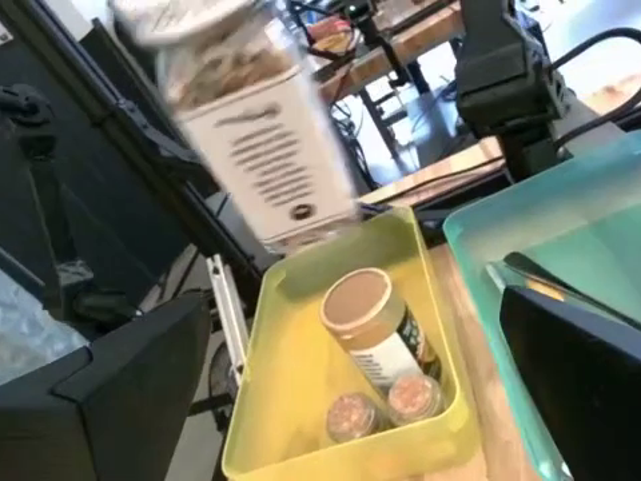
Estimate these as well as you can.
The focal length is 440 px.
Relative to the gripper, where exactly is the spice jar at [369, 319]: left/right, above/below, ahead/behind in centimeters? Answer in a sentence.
I'd say 1.9 centimetres right, 9.8 centimetres down and 15.9 centimetres forward.
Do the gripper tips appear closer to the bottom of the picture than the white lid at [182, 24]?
Yes.
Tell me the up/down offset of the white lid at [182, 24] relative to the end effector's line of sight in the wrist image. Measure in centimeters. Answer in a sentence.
The white lid at [182, 24] is 6.9 centimetres up.
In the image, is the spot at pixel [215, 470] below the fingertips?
Yes.
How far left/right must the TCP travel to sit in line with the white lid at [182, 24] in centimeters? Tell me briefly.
5.0 centimetres left, more or less.
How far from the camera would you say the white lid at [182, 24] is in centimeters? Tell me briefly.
About 11.9 centimetres from the camera.
